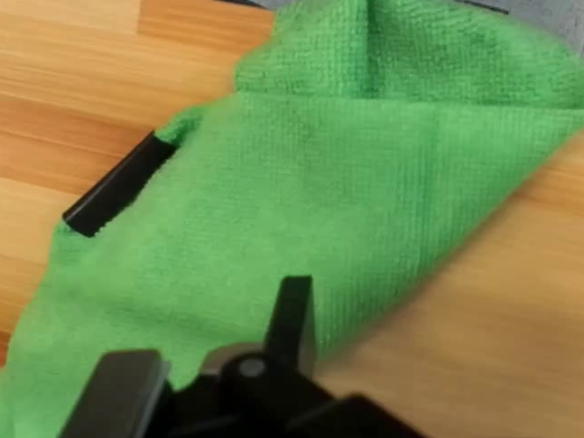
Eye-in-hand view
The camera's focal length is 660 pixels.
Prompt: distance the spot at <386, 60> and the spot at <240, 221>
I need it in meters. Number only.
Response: 0.08

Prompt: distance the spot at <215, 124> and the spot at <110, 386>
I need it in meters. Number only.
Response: 0.14

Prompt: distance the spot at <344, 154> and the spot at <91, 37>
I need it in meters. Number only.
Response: 0.11

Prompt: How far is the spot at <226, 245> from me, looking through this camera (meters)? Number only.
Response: 0.24

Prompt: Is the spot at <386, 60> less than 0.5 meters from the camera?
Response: yes

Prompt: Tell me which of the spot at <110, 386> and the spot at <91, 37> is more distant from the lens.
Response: spot at <91, 37>

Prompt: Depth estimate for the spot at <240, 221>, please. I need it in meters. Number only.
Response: 0.24

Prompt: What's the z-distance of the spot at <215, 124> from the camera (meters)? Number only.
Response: 0.24

